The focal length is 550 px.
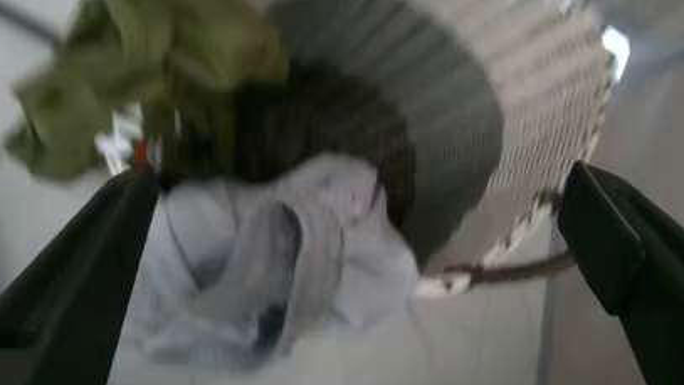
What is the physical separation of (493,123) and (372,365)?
42.1 centimetres

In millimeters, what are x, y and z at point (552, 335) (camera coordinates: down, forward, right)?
(268, 1039, 393)

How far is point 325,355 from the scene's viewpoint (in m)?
0.831

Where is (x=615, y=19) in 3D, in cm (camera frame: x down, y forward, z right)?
(-41.2, 132.1, 65.0)

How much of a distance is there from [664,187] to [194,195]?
3.101ft

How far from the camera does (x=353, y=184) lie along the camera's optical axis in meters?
0.379

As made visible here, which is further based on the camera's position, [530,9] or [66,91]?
[530,9]

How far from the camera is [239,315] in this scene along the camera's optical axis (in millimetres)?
340

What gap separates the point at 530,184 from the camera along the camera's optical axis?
552mm

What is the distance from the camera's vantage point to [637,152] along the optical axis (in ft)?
3.564

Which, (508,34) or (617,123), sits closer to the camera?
(508,34)

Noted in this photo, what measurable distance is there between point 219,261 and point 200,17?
15.0 centimetres

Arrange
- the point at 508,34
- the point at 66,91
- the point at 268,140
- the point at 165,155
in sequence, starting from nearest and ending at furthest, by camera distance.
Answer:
1. the point at 66,91
2. the point at 165,155
3. the point at 508,34
4. the point at 268,140

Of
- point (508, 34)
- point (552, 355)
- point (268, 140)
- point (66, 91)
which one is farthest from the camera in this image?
point (552, 355)

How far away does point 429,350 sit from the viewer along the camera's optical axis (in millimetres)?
920

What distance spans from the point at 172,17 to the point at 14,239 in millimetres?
490

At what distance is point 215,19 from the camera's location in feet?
1.085

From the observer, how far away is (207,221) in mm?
337

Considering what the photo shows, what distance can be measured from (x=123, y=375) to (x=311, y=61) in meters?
0.482

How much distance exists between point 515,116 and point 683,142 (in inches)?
21.30

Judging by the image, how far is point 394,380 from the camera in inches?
34.42

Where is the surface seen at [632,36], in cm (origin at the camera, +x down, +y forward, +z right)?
(-37.9, 134.8, 70.4)

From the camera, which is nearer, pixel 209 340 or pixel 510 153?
pixel 209 340
